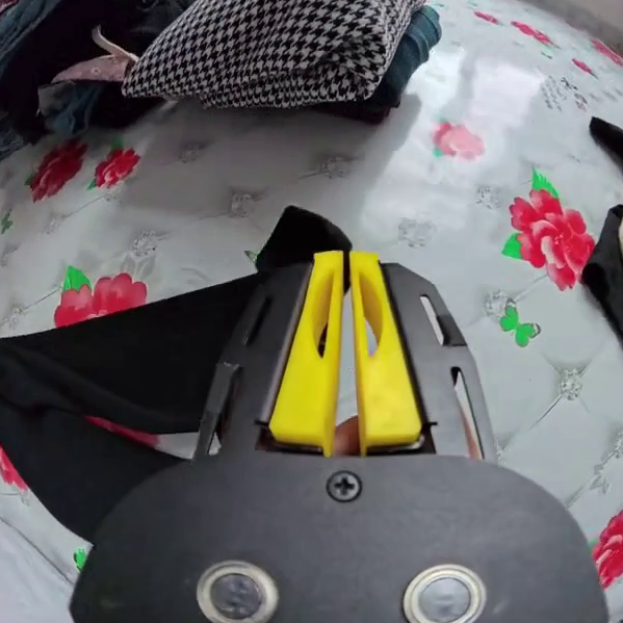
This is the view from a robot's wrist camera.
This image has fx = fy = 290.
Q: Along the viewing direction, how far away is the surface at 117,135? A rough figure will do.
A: Around 13 inches.
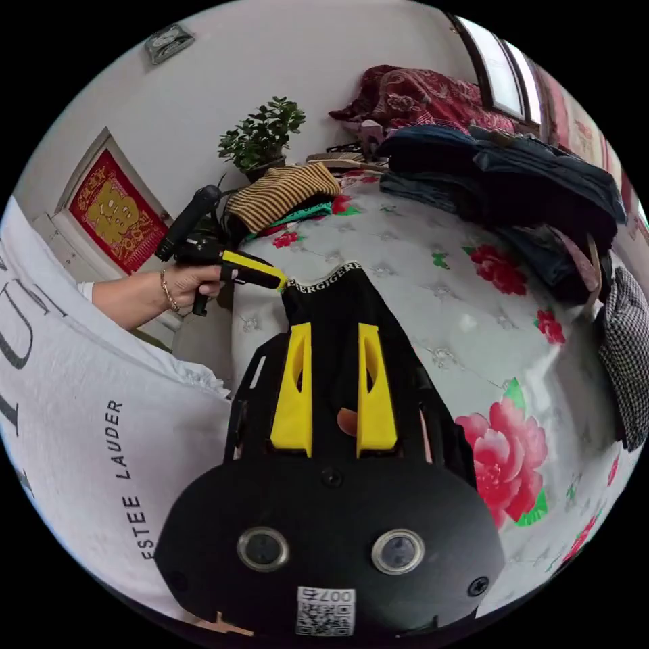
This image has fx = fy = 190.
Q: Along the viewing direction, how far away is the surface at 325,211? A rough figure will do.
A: Around 19 inches.
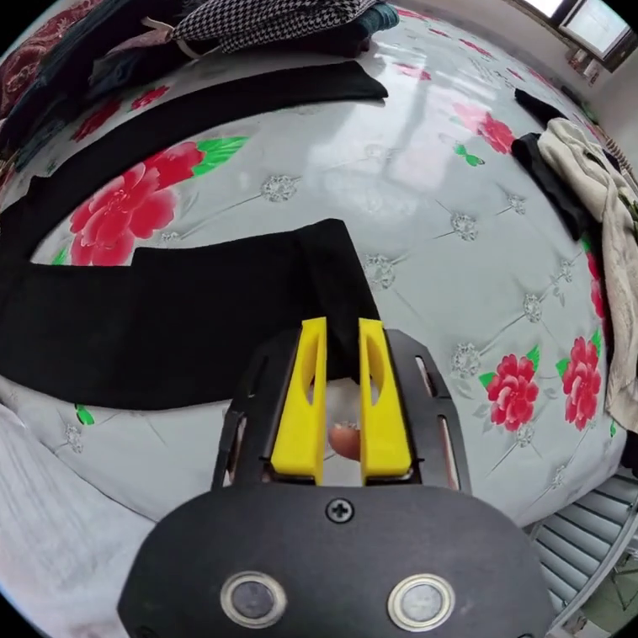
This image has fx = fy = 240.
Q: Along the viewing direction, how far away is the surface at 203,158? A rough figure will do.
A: Around 8 inches.
